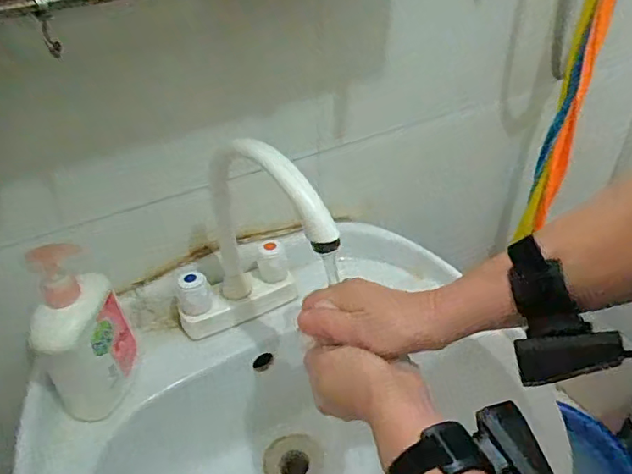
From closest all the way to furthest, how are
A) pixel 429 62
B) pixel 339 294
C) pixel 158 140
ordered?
1. pixel 339 294
2. pixel 158 140
3. pixel 429 62

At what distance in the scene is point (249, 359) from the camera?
2.010 ft

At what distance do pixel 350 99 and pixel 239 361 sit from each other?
0.343 meters

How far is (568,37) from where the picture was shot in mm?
719

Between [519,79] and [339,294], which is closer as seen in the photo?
[339,294]

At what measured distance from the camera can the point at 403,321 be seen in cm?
41.8

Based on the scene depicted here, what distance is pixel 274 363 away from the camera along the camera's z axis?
2.079ft

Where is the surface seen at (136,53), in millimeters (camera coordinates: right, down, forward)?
(-166, -170, 491)

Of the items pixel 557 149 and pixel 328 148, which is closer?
pixel 328 148

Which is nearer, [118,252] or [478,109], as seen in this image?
[118,252]

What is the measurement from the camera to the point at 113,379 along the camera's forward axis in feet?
1.826

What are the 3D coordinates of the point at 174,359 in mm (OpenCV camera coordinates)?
(-157, 136, 590)

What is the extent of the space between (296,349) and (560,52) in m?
0.543

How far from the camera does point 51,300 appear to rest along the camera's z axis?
47.5 centimetres

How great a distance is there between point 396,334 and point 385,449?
89mm

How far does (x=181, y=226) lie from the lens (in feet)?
2.064

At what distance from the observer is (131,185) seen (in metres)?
0.567

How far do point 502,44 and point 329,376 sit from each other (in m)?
0.569

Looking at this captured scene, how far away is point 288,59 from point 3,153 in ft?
0.970

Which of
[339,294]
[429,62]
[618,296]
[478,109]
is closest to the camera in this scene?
[618,296]

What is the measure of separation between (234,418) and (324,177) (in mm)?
317

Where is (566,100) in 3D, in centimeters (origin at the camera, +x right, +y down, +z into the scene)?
(36.5, -20.0, 77.5)

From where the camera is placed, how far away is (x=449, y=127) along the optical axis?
77.2 centimetres
